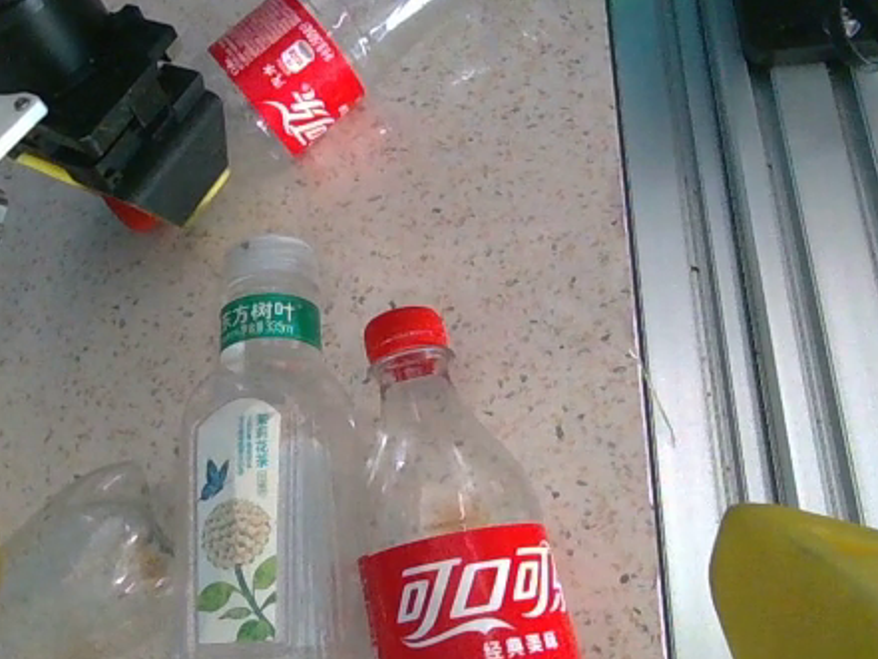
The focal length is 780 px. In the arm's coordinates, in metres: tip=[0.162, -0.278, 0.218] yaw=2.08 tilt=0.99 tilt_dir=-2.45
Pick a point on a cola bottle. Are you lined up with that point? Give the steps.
Cola bottle: pixel (468, 582)
Going straight down, the gripper lands at: (490, 618)
Offset right in the picture ≈ -0.005 m
Offset up in the picture ≈ 0.010 m
Picture right, in the arm's axes = (cos(yaw), sin(yaw)) = (cos(2.08), sin(2.08)) = (-0.487, 0.873)
Picture up, in the arm's axes = (-sin(yaw), cos(yaw)) = (-0.873, -0.487)
Move = offset right × picture right + offset up × picture up = -0.005 × (-0.487, 0.873) + 0.010 × (-0.873, -0.487) = (-0.006, -0.009) m
Goal = tip + move = (0.162, -0.278) + (-0.006, -0.009) = (0.156, -0.287) m
Distance to move = √((-0.006)² + (-0.009)²) = 0.011 m
Lined up (within 0.02 m)? 0.011 < 0.02, so yes
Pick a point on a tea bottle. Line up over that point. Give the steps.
Tea bottle: pixel (249, 522)
Going straight down, the gripper lands at: (490, 618)
Offset right in the picture ≈ -0.073 m
Offset up in the picture ≈ 0.028 m
Picture right, in the arm's axes = (cos(yaw), sin(yaw)) = (cos(2.08), sin(2.08)) = (-0.487, 0.873)
Picture up, in the arm's axes = (-sin(yaw), cos(yaw)) = (-0.873, -0.487)
Move = offset right × picture right + offset up × picture up = -0.073 × (-0.487, 0.873) + 0.028 × (-0.873, -0.487) = (0.011, -0.077) m
Goal = tip + move = (0.162, -0.278) + (0.011, -0.077) = (0.173, -0.355) m
Distance to move = √(0.011² + (-0.077)²) = 0.078 m
Lined up to begin with (within 0.02 m)? 0.078 ≥ 0.02, so no
